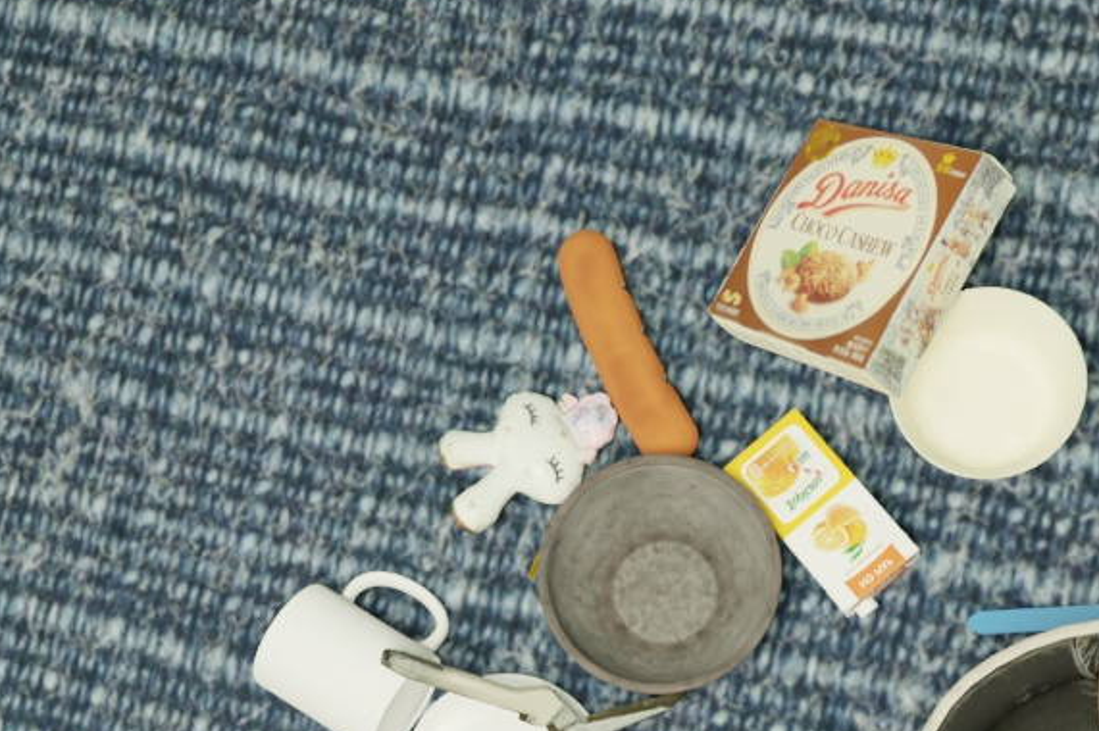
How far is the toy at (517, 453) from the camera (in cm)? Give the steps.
Endpoints: (447, 469), (615, 410)
Real span ≈ 11.3 cm
Span in pixels = √((615 - 447)² + (469 - 410)²) = 178 px
Focal length ≈ 1770 px
Depth = focal length × real span / span in pixels = 1770 × 11.3 / 178 = 112.4 cm
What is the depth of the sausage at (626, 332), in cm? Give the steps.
Endpoints: (572, 234), (674, 455)
Real span ≈ 15.5 cm
Span in pixels = √((674 - 572)² + (455 - 234)²) = 243 px
Depth = focal length × real span / span in pixels = 1770 × 15.5 / 243 = 112.9 cm
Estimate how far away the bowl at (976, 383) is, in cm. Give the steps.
Endpoints: (1044, 302), (941, 470)
Real span ≈ 11.9 cm
Span in pixels = √((1044 - 941)² + (470 - 302)²) = 197 px
Depth = focal length × real span / span in pixels = 1770 × 11.9 / 197 = 106.9 cm
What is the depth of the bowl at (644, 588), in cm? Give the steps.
Endpoints: (533, 573), (784, 573)
Real span ≈ 15.3 cm
Span in pixels = 784 - 533 = 251 px
Depth = focal length × real span / span in pixels = 1770 × 15.3 / 251 = 107.9 cm
